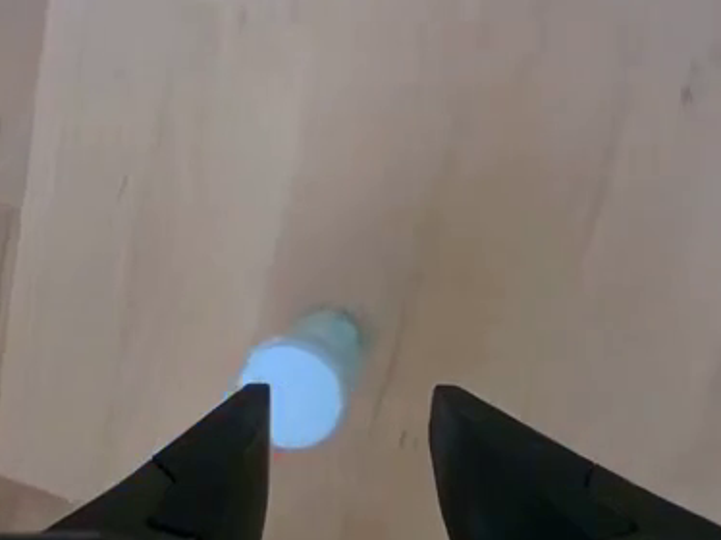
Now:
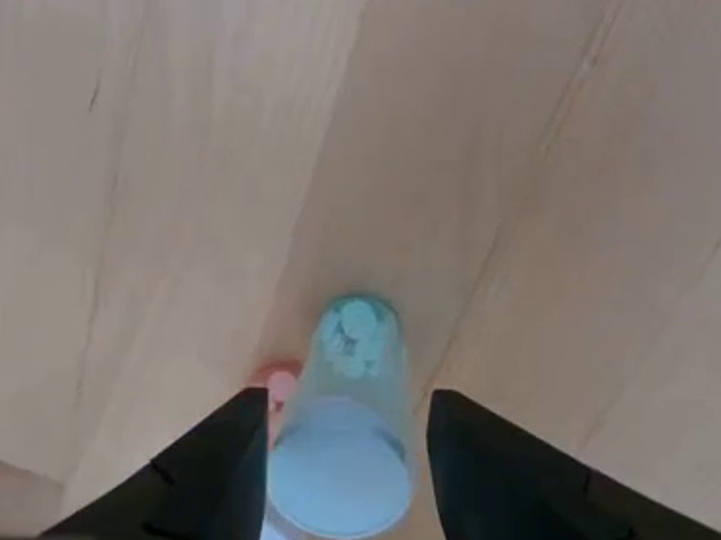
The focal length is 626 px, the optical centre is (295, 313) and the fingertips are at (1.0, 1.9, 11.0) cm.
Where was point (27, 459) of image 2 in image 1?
[64, 488]
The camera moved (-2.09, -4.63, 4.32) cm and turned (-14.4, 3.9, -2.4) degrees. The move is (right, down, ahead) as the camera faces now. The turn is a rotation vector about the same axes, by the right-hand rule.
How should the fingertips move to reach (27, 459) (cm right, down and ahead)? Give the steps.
In image 1: (64, 488)
Lens distortion: small
Without the rotation = (64, 488) rotated by (14.4, -3.9, 2.4) degrees = (20, 318)
Disparity in y = 318 − 459 = -141 px
Pixels from centre = 318 − 313 = 5 px
Depth = (focal length × move down − pixels from centre × move ahead) ÷ disparity = (626 × (-4.63) − 5 × 4.32) ÷ (-141) = (-2898.38 − 21.6) ÷ (-141) = -2919.98 ÷ (-141) = 20.7 cm
Right of the camera = (x − centre x) × depth ÷ focal length = (27 − 295) × 20.7 ÷ 626 = -8.9 cm
Down from the camera = (y − centre y) × depth ÷ focal length = (459 − 313) × 20.7 ÷ 626 = 4.8 cm
Offset = (right, down, depth) − fingertips = (-8.9, 4.8, 20.7) − (1.0, 1.9, 11.0) = (-9.9, 2.9, 9.7) cm
Between the fingers? no
